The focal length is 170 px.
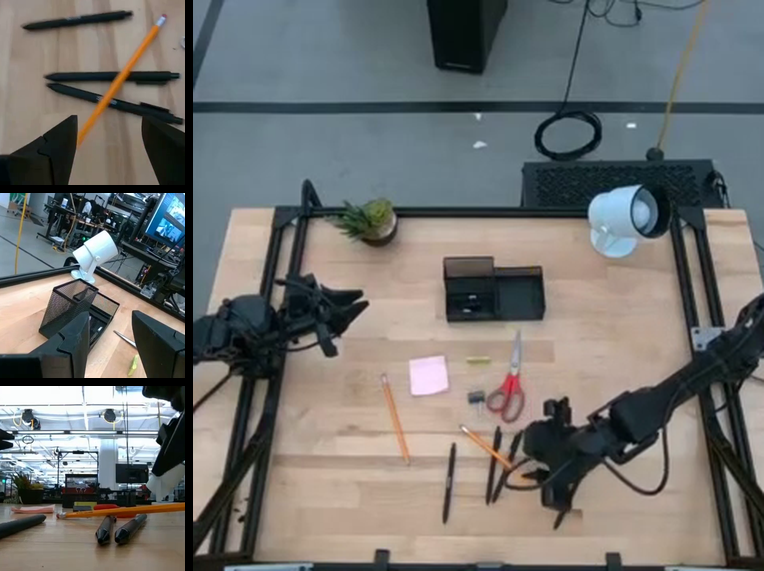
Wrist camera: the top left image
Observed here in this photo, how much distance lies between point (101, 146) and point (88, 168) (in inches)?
0.94

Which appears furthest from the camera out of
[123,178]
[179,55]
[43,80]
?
[43,80]

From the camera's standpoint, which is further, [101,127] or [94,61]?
[94,61]

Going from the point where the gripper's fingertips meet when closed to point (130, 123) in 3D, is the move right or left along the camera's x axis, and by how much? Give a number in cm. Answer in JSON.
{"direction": "right", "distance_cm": 2.7}

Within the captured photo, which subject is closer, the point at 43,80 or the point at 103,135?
the point at 103,135

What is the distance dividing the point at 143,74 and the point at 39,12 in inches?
6.62

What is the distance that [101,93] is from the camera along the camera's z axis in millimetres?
178

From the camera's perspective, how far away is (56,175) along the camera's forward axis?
0.065m

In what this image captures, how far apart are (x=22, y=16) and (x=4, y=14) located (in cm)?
3.2

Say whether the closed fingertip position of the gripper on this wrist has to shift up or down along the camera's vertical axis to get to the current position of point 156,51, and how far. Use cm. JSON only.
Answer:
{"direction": "up", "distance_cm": 6.3}

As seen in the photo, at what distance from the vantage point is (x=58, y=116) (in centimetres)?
18.1

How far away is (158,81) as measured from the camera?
16.7 centimetres

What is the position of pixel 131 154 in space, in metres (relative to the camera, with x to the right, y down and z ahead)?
(0.036, 0.058, 0.156)

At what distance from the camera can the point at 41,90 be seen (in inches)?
7.65

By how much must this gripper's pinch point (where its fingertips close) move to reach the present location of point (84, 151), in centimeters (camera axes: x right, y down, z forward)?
(-1.8, 4.0, 5.5)

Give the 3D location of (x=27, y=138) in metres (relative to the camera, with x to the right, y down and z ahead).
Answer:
(-0.072, 0.050, 0.181)

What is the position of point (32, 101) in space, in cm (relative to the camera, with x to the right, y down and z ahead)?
(-7.0, 1.1, 19.3)

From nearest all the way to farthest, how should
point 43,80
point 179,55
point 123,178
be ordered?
point 123,178, point 179,55, point 43,80

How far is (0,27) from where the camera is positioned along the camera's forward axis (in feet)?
0.778

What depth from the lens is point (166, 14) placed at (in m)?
0.191

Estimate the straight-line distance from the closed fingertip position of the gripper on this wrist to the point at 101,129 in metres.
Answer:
0.061

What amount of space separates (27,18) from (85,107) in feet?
0.513

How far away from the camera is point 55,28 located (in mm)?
217

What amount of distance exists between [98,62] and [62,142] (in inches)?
5.24

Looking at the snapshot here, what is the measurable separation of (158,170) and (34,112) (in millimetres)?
146

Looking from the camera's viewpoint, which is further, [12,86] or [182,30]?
[12,86]

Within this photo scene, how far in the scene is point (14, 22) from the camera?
9.24 inches
